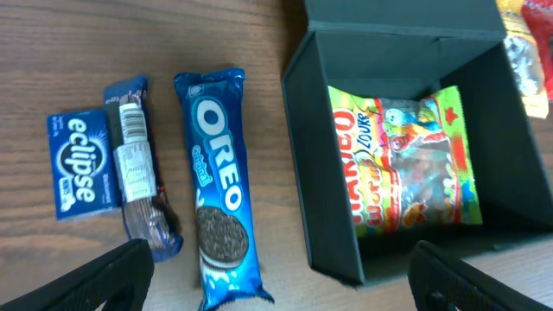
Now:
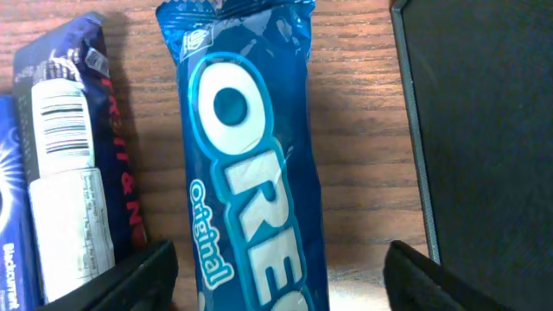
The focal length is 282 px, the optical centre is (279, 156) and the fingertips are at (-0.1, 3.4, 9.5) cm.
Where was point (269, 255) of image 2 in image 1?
[226, 172]
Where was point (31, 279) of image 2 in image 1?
[115, 190]
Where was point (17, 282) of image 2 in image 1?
[110, 191]
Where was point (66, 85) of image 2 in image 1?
[136, 105]
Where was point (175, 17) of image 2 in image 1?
[183, 80]
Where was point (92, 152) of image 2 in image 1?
[146, 134]
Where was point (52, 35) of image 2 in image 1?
[126, 83]
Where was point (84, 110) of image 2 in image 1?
[142, 116]
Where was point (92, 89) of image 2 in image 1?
[144, 108]
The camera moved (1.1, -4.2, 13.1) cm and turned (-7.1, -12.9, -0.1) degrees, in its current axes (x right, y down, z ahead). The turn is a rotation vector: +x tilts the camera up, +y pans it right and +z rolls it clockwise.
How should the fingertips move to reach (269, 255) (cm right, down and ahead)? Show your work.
Same point in image 1: (226, 172)
Lens distortion: small
With the camera's turn undone = (226, 172) rotated by (7.1, 12.9, 0.1) degrees = (290, 137)
Shift in y = 137 - 255 = -118 px
Pixels from centre = 137 - 156 = -19 px
Depth = (focal length × move down - pixels from centre × move ahead) / shift = (282 × (-4.2) - (-19) × 13.1) / (-118) = (-1184.4 - (-248.9)) / (-118) = -935.5 / (-118) = 7.9 cm
Right of the camera = (x - centre x) × depth / focal length = (269 - 279) × 7.9 / 282 = -0.3 cm
Down from the camera = (y - centre y) × depth / focal length = (255 - 156) × 7.9 / 282 = 2.8 cm
Offset = (right, down, depth) - fingertips = (-0.3, 2.8, 7.9) - (-0.1, 3.4, 9.5) = (-0.2, -0.6, -1.6) cm
Between the fingers? maybe
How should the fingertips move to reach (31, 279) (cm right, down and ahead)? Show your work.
Same point in image 1: (115, 190)
Lens distortion: small
With the camera's turn undone = (115, 190) rotated by (7.1, 12.9, 0.1) degrees = (192, 153)
Shift in x = 192 - 31 = 161 px
Pixels from centre = 192 - 279 = -87 px
Depth = (focal length × move right - pixels from centre × move ahead) / shift = (282 × 1.1 - (-87) × 13.1) / 161 = (310.2 - (-1139.7)) / 161 = 1449.9 / 161 = 9.0 cm
Right of the camera = (x - centre x) × depth / focal length = (31 - 279) × 9.0 / 282 = -7.9 cm
Down from the camera = (y - centre y) × depth / focal length = (279 - 156) × 9.0 / 282 = 3.9 cm
Offset = (right, down, depth) - fingertips = (-7.9, 3.9, 9.0) - (-0.1, 3.4, 9.5) = (-7.8, 0.5, -0.5) cm
Between the fingers? no
